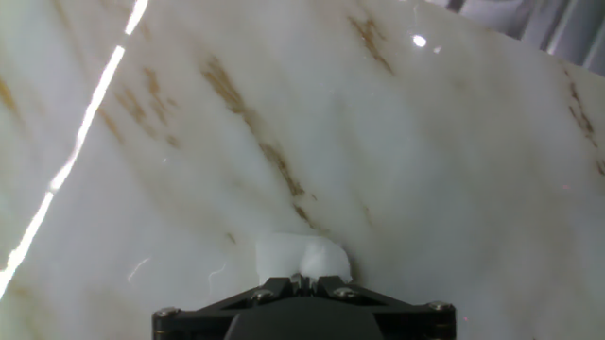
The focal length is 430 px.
Is the spot at pixel (478,159) less than 6 in from the camera? (yes/no) no
What's the distance to the spot at pixel (482,55) from the camera position? 10.2 in
I want to know how far the spot at pixel (82,90) is from the spot at pixel (374,80). 7.2 in
Report the depth value at the spot at pixel (82,90). 10.7 in
I need to know if the spot at pixel (289,68) is closer than 20 in to the camera. (yes/no) yes
